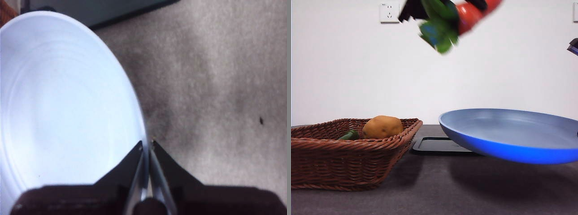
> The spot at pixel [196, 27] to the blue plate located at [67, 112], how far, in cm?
14.1
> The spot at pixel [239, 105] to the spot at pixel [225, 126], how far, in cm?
2.1
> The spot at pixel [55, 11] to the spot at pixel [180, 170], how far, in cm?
29.8
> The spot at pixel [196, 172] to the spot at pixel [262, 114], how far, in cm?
7.5
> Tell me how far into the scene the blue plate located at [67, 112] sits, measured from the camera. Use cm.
17.7
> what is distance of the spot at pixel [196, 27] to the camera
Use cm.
19.1
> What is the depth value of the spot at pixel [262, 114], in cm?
16.1
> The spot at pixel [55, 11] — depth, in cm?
29.2
